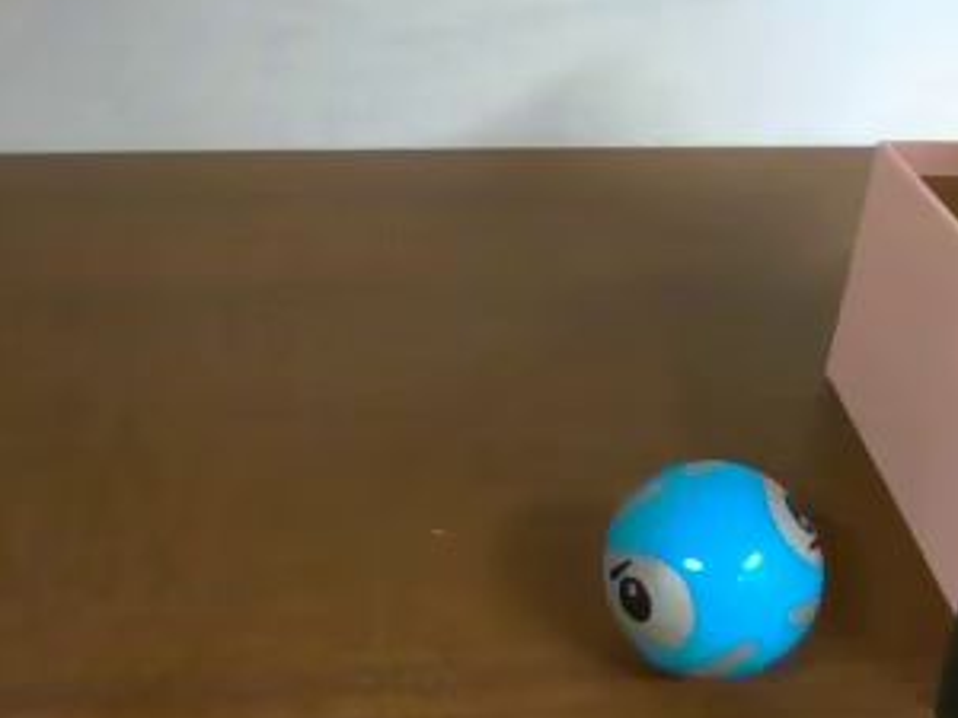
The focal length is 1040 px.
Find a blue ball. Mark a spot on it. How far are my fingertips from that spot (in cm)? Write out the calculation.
Where the fingertips would meet: pixel (450, 657), depth: about 9.5 cm
Blue ball: pixel (716, 560), depth: about 26.5 cm
Forward = object depth - fingertip depth = 26.5 - 9.5 = 17.0 cm
Right of the fingertips: about 6.6 cm
Down from the fingertips: about 3.5 cm
Total distance = sqrt(forward^2 + right^2 + down^2) = sqrt(17.0^2 + 6.6^2 + 3.5^2) = 18.6 cm
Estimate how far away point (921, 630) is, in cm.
31.1
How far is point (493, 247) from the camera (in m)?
0.516
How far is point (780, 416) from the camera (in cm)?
40.0
